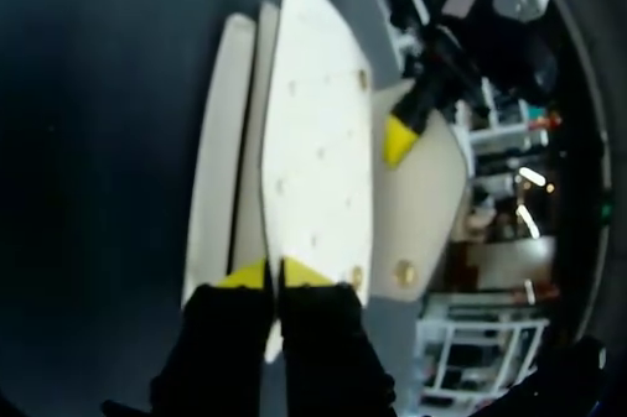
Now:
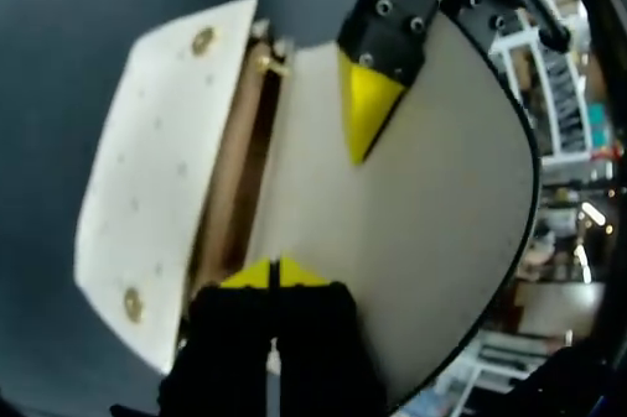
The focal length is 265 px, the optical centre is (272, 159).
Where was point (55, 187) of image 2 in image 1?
[144, 259]
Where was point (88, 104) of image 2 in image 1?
[174, 109]
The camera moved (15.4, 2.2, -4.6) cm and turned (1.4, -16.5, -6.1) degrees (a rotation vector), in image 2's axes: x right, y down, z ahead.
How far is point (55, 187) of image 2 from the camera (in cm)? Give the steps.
Match in image 1: (144, 259)
Lens distortion: too large to triangulate
Estimated depth: about 17.0 cm
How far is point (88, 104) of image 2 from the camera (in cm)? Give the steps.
Match in image 1: (174, 109)
Lens distortion: too large to triangulate
Estimated depth: about 19.1 cm
